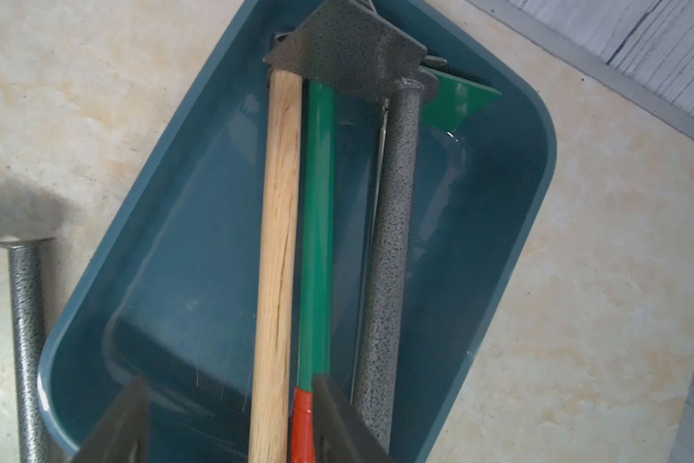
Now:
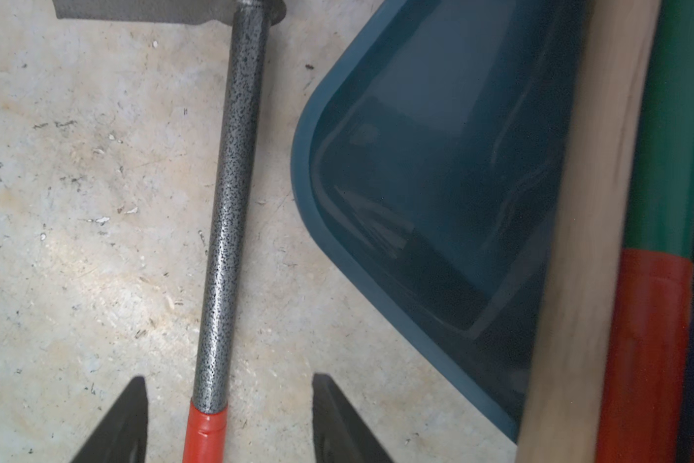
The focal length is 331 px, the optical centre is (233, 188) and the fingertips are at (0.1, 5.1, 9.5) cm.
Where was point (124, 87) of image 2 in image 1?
out of view
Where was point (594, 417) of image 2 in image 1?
out of view
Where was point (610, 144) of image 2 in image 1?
[270, 319]
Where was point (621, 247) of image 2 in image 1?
[288, 393]
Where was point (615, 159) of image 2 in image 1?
[274, 330]
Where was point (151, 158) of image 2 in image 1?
out of view
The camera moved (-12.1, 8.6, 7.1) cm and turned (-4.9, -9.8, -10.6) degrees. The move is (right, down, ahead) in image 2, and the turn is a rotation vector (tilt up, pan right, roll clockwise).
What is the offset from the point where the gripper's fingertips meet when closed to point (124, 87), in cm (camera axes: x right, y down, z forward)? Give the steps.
Same point in image 1: out of view, so can't triangulate
Depth ≈ 21.8 cm
Right of the camera ≈ -7.2 cm
Down from the camera ≈ -6.2 cm
Offset = (right, down, depth) − fingertips = (-7.2, -6.2, 21.8) − (0.1, 5.1, 9.5) = (-7.3, -11.3, 12.3) cm
Is that point where the fingertips would close? no
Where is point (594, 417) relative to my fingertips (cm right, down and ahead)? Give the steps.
Same point in image 1: out of view, so can't triangulate
Depth ≈ 13.0 cm
Right of the camera ≈ 14.3 cm
Down from the camera ≈ 8.4 cm
Offset = (right, down, depth) − fingertips = (14.3, 8.4, 13.0) − (0.1, 5.1, 9.5) = (14.2, 3.3, 3.5) cm
Is that point where the fingertips would close? no
